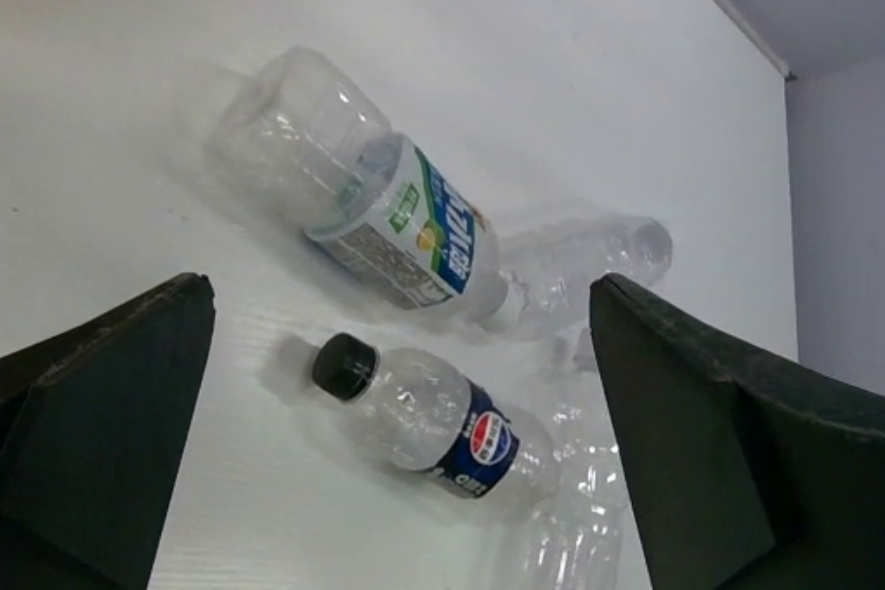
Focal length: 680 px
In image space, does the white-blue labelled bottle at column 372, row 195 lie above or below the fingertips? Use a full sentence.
In the image, the white-blue labelled bottle at column 372, row 195 is above the fingertips.
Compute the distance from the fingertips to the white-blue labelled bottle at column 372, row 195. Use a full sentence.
The fingertips are 169 millimetres from the white-blue labelled bottle at column 372, row 195.
